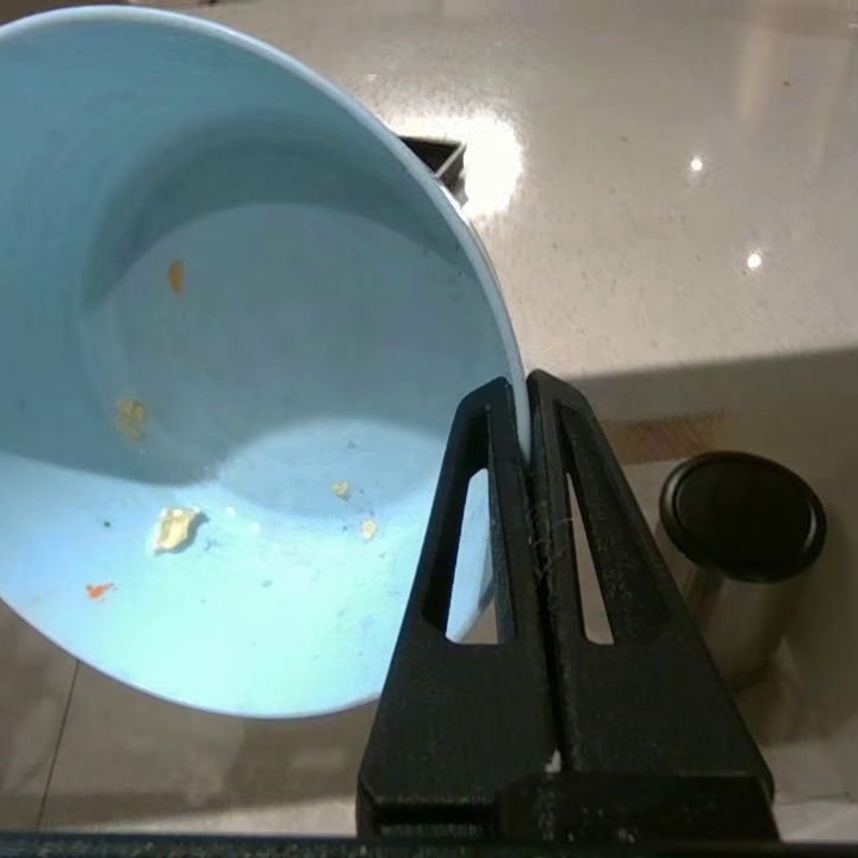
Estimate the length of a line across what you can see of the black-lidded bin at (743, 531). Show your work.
Real size ~ 24.5 cm
Endpoints: (707, 455), (788, 626)
Size in the image = sqrt((788 - 707)**2 + (626 - 455)**2) = 189 px
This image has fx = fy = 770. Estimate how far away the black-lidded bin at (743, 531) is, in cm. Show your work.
Depth = focal length * real size / size in the image = 770 * 24.5 / 189 = 99.8 cm
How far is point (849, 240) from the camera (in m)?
0.451
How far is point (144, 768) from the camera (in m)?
1.099
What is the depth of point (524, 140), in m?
0.551
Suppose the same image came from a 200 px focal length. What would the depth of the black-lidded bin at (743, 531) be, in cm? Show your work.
Depth = focal length * real size / size in the image = 200 * 24.5 / 189 = 25.9 cm
